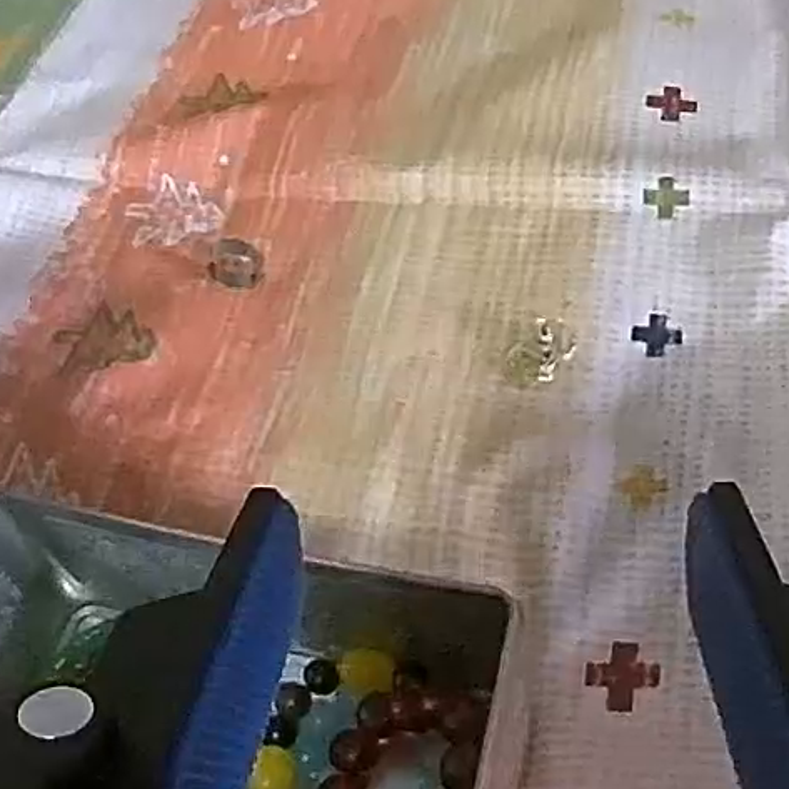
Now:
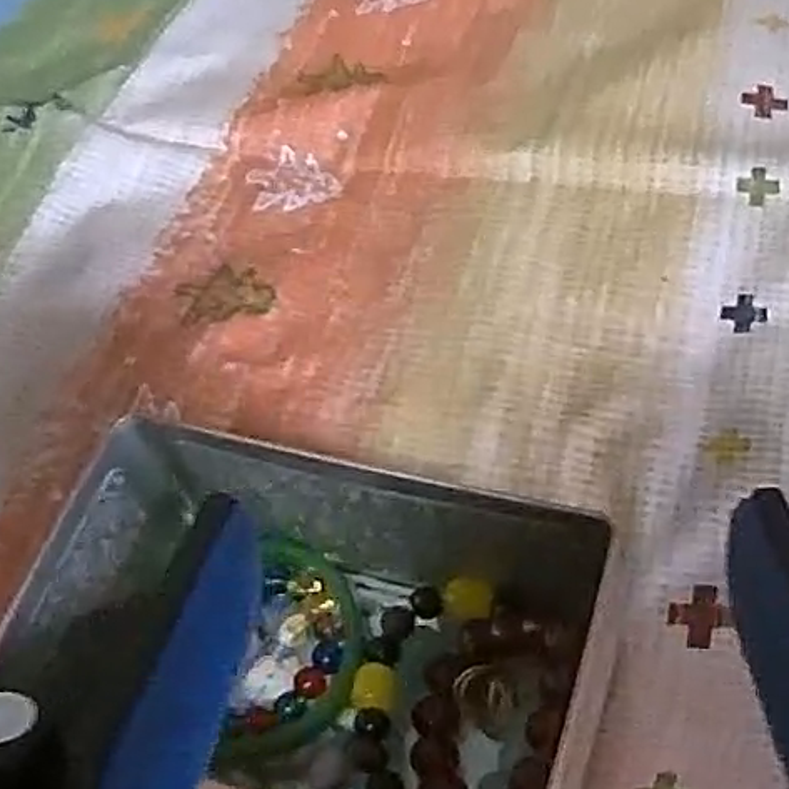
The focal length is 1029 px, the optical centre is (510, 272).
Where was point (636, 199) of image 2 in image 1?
[535, 217]
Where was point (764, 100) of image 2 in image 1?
[672, 103]
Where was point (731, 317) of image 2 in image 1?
[642, 340]
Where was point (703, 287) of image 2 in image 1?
[610, 310]
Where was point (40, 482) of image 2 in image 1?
out of view
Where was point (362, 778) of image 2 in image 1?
out of view
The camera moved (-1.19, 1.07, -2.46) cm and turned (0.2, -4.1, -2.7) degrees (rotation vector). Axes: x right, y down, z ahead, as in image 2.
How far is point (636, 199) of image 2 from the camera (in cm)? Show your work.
Same point in image 1: (535, 217)
Lens distortion: small
With the camera's turn undone = (535, 217) rotated by (-0.2, 4.1, 2.7) degrees = (611, 223)
Parallax in x = 611 - 636 = -25 px
Pixels from centre = 611 - 510 = 101 px
Depth = (focal length * move right - pixels from centre * move ahead) / parallax = (1029 * (-1.19) - 101 * (-2.46)) / (-25) = (-1224.51 - (-248.46)) / (-25) = -976.05 / (-25) = 39.0 cm
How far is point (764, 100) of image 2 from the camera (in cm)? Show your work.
Same point in image 1: (672, 103)
Lens distortion: too large to triangulate
Depth by eye ≈ 41.5 cm
